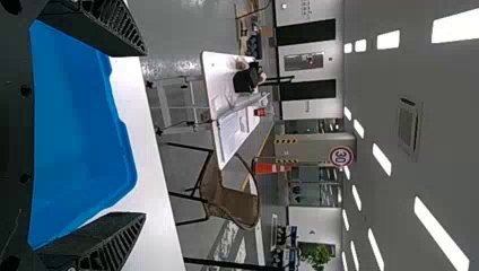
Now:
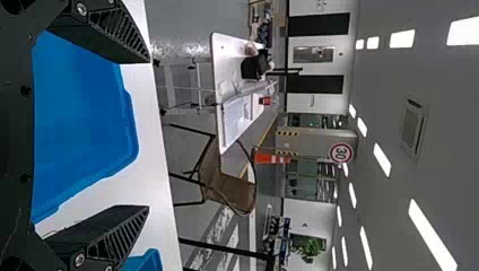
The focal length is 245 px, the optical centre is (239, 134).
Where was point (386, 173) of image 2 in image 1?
[388, 172]
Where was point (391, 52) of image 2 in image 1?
[379, 53]
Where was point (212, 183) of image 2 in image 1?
[215, 198]
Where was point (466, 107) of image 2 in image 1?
[457, 101]
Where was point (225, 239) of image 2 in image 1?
[232, 255]
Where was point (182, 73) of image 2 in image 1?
[176, 93]
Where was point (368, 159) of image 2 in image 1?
[368, 160]
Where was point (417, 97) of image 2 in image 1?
[409, 95]
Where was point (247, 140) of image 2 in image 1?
[246, 152]
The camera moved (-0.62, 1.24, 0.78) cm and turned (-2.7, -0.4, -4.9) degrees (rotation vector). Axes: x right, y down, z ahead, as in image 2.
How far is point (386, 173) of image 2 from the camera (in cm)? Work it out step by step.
Match in image 1: (388, 172)
Lens distortion: small
Without the rotation = (388, 172) rotated by (2.7, 0.4, 4.9) degrees = (386, 173)
Disparity in x = 386 − 386 = 0 px, too small to triangulate
Depth ≈ 477.5 cm
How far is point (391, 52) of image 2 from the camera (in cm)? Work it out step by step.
Match in image 1: (379, 53)
Lens distortion: small
Without the rotation = (379, 53) rotated by (2.7, 0.4, 4.9) degrees = (391, 52)
Disparity in x = 391 − 391 = 0 px, too small to triangulate
Depth ≈ 499.3 cm
